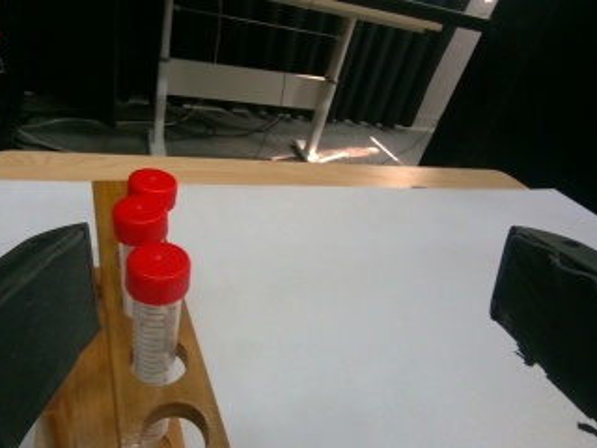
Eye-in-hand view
1. Measure the width of the red cap at (157, 260) from the image. Use cm.
2
2. Tell me the distance from the viewpoint to the red cap at (157, 260). Use cm.
13
